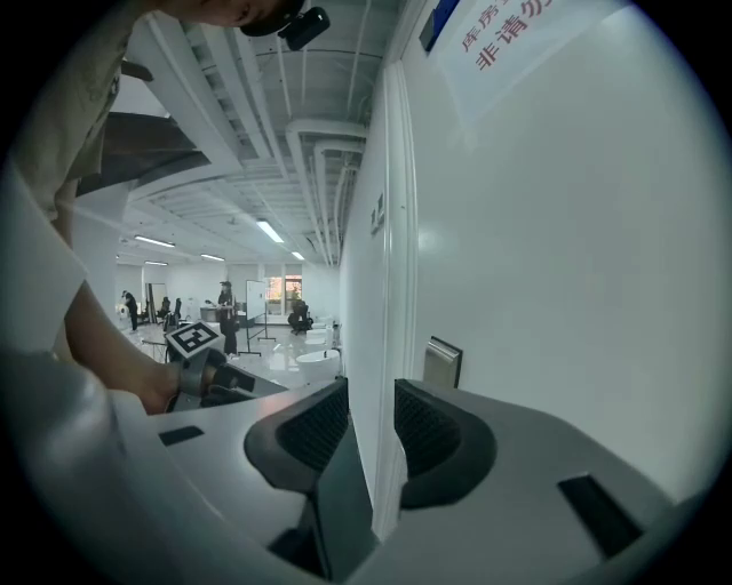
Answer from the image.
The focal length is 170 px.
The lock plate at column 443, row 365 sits 0.7 ft from the camera.
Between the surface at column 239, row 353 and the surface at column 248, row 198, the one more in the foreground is the surface at column 248, row 198.
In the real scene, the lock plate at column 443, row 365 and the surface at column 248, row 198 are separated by 9.7 ft, point to point.
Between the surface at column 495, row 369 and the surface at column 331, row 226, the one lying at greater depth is the surface at column 331, row 226.
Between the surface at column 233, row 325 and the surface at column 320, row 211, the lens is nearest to the surface at column 320, row 211.
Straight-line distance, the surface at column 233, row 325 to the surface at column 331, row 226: 9.5 ft.
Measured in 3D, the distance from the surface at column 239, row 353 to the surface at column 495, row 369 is 14.5 ft.
